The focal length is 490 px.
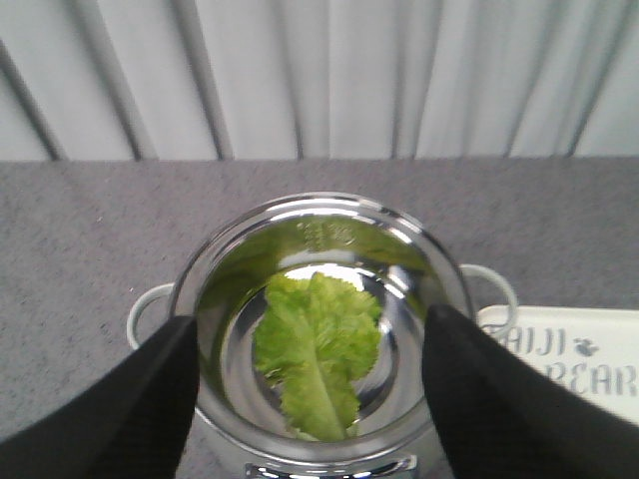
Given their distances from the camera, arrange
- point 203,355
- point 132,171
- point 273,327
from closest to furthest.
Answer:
point 203,355
point 273,327
point 132,171

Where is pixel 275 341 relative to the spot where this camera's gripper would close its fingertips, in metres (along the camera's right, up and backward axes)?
(-0.029, -0.078, -0.311)

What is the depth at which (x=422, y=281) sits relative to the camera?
1.391 feet

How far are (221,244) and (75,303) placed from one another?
0.24 m

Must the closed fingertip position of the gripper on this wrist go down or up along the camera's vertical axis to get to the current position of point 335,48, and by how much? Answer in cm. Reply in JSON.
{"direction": "up", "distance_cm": 22.6}

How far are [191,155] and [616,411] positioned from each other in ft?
1.92

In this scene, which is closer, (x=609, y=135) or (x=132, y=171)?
(x=609, y=135)

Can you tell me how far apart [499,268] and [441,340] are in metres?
0.49

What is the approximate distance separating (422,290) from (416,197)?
239mm

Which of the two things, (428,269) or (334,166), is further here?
(334,166)

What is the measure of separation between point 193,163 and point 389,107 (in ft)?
0.95

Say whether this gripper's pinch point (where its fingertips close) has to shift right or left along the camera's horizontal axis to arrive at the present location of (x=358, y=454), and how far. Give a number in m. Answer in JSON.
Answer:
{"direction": "right", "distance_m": 0.032}

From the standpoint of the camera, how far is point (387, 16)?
0.56 metres

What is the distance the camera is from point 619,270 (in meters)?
0.55

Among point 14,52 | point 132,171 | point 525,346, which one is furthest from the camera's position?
point 132,171

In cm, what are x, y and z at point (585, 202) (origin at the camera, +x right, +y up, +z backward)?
(34.4, 2.1, -61.9)

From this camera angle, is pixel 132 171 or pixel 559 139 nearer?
pixel 559 139

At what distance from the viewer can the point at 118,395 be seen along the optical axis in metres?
0.08

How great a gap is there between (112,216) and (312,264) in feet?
1.04

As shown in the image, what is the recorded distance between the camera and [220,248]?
428mm

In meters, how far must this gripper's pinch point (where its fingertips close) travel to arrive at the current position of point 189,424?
0.03

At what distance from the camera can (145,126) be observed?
2.251 ft

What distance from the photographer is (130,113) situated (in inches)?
27.07

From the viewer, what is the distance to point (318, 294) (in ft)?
1.51

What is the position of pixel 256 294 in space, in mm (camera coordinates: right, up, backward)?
(-50, -74, -476)

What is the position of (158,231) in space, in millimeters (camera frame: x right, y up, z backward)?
(-192, -16, -633)

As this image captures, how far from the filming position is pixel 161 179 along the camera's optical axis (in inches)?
27.59
